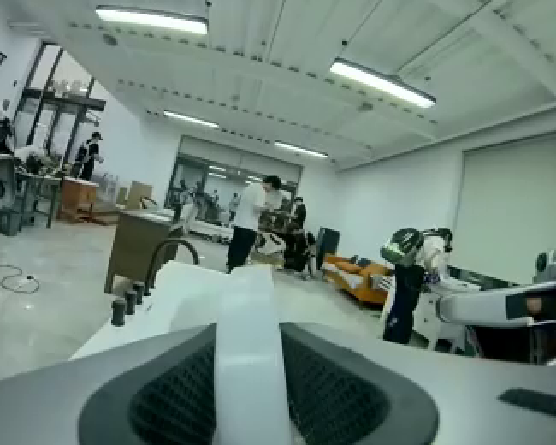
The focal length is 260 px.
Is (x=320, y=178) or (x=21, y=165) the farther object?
(x=320, y=178)

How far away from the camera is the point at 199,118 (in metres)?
4.561

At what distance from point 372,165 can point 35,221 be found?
608.4 centimetres

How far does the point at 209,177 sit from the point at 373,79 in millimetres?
3837

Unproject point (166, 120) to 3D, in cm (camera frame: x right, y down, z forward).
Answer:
(-228.8, -211.3, 481.1)

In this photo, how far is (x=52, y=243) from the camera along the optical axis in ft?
7.845

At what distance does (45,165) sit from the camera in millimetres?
2472

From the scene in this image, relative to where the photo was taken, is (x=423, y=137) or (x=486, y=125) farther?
(x=423, y=137)

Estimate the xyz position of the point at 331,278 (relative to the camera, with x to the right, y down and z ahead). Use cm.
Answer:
(97.0, 101.6, 469.1)

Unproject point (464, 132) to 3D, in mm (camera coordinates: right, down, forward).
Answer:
(2477, -1129, 2950)

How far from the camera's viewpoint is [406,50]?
2.088 meters

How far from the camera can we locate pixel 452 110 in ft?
9.404

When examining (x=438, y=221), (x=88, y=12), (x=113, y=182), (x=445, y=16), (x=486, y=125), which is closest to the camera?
(x=445, y=16)

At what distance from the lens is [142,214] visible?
201.0cm

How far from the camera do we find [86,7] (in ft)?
6.155

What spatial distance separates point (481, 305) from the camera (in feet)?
0.594

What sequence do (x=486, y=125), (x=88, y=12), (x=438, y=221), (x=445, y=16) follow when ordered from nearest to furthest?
1. (x=445, y=16)
2. (x=88, y=12)
3. (x=486, y=125)
4. (x=438, y=221)

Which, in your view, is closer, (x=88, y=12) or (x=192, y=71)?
(x=88, y=12)

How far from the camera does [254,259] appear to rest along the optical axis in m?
3.714

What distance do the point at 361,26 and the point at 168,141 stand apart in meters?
4.241

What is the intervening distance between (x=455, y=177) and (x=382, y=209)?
1596mm

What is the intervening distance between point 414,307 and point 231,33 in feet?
10.975

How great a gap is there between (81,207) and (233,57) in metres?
3.411
